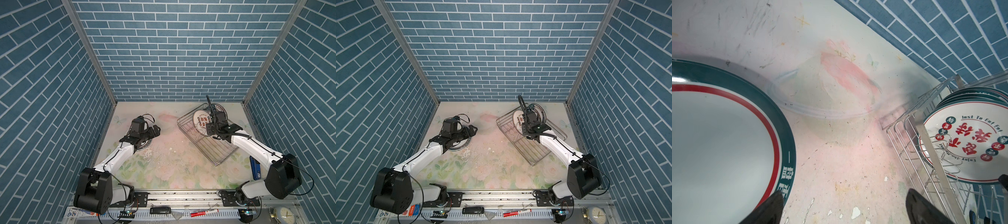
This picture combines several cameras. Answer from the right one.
Along where the gripper points, the separation between its tips and the flat plate near <718, 136> is 7 centimeters.
Before approaching the flat plate near <718, 136>, the arm must first move 15 centimeters left and 1 centimeter up.
